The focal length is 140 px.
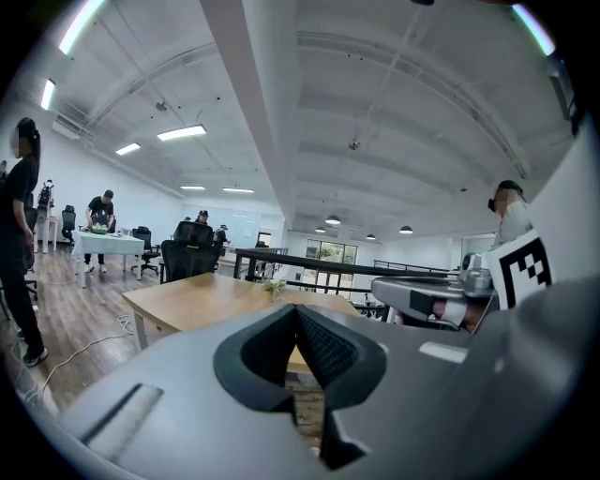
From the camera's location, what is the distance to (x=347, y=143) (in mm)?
3044

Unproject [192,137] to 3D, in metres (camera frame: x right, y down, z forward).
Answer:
(-2.856, -2.730, 2.825)

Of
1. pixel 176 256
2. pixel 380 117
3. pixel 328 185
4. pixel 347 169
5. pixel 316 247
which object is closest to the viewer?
pixel 176 256

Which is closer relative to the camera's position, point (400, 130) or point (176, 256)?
point (176, 256)

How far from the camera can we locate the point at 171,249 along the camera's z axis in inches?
36.49

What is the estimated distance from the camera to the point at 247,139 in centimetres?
315.8

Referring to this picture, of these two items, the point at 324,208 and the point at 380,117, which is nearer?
the point at 380,117

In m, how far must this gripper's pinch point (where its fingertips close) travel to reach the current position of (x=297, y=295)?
0.957

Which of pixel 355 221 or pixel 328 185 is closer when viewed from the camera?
pixel 328 185

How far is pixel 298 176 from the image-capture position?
4773mm

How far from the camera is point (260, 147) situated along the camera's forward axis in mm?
1443

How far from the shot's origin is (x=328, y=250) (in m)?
6.351

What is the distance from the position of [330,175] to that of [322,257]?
138.00 inches

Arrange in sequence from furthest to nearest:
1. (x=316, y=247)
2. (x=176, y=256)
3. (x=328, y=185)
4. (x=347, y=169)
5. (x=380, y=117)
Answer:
(x=316, y=247) > (x=328, y=185) > (x=347, y=169) > (x=380, y=117) > (x=176, y=256)

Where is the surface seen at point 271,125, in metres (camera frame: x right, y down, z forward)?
(-0.257, -1.099, 1.155)

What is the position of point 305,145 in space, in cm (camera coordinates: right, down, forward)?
(19.4, -243.0, 335.1)

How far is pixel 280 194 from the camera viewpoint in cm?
299.7

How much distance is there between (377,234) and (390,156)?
4256 millimetres

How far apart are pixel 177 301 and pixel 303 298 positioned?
75.9 centimetres

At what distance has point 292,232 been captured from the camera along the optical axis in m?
6.408

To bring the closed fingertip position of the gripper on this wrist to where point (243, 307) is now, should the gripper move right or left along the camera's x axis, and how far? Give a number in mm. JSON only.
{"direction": "left", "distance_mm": 292}

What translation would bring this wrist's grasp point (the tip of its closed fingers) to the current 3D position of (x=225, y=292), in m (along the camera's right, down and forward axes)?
(-0.471, 0.296, 0.706)

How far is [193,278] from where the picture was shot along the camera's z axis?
88.7 centimetres

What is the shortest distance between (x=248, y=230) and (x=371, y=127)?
5279 millimetres

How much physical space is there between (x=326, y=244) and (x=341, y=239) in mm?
761

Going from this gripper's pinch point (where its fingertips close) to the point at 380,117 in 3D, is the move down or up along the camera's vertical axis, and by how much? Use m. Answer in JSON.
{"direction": "up", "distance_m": 2.359}

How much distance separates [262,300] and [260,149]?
5.247ft
